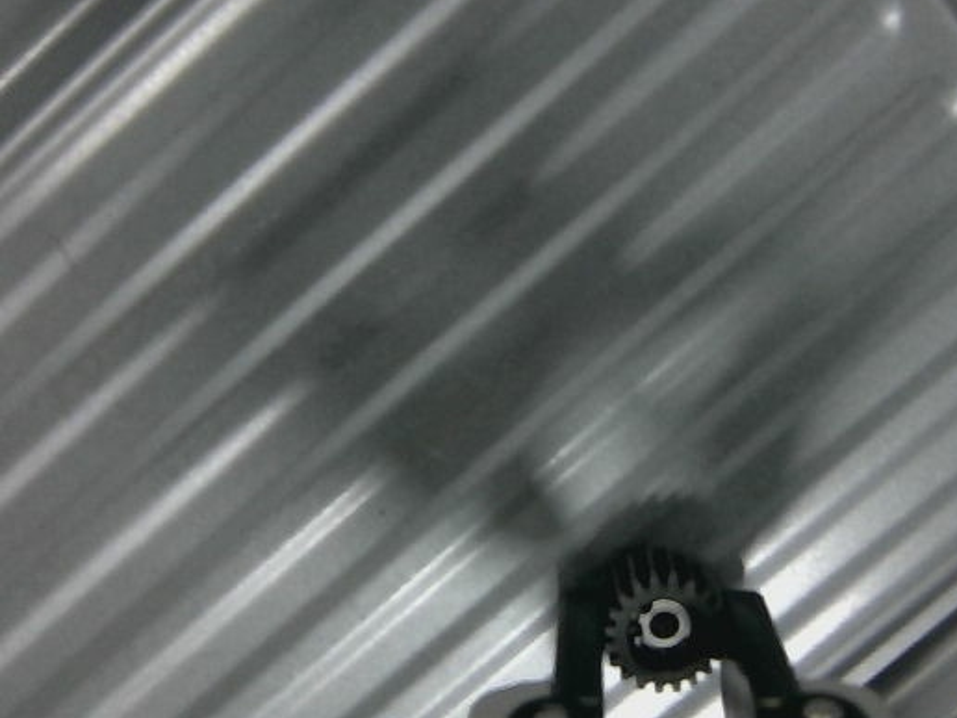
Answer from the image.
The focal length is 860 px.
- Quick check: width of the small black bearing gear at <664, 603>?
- 18 mm
